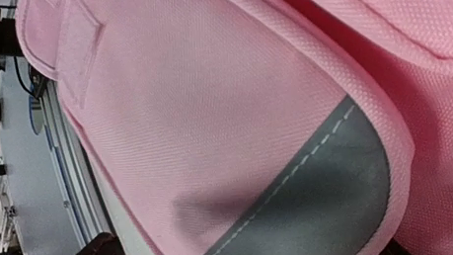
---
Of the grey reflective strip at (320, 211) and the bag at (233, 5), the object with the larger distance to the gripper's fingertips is the bag.
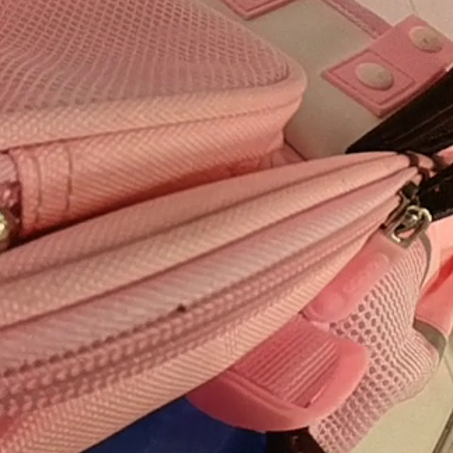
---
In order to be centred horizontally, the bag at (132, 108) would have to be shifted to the right.
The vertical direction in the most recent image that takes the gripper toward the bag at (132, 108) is up.
